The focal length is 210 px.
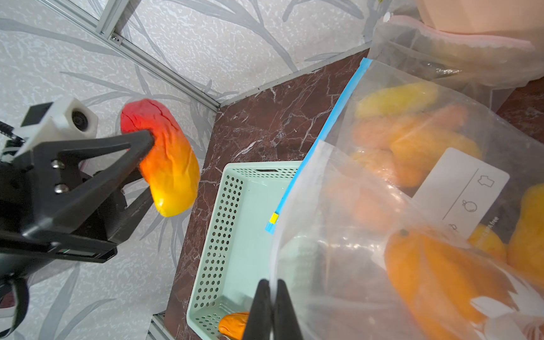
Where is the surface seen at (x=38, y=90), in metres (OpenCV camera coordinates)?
(-0.577, -0.183, 0.514)

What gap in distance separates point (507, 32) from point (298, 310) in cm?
34.1

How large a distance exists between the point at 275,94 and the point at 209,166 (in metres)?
0.328

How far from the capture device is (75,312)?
563 mm

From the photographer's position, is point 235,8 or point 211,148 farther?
point 211,148

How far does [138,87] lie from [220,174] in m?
0.373

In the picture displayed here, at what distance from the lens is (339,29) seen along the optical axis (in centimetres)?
47.8

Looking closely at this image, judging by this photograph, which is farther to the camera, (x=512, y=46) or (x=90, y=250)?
(x=512, y=46)

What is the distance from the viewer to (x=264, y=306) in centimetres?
7.7

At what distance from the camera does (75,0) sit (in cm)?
52.9

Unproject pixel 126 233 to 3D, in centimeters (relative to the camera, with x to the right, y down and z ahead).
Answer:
(-12.6, 5.1, 18.3)

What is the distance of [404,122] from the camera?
0.921ft

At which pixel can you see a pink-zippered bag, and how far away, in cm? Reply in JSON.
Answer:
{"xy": [466, 39], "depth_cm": 22.9}

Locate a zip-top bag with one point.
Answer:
[351,237]

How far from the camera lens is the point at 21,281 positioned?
0.151m

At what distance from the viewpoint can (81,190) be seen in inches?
5.42

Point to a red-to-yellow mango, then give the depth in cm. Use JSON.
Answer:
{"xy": [167, 162], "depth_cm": 15.2}

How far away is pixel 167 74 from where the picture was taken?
0.722 meters

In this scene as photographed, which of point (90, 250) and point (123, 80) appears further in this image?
point (123, 80)

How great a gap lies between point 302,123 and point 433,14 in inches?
12.14
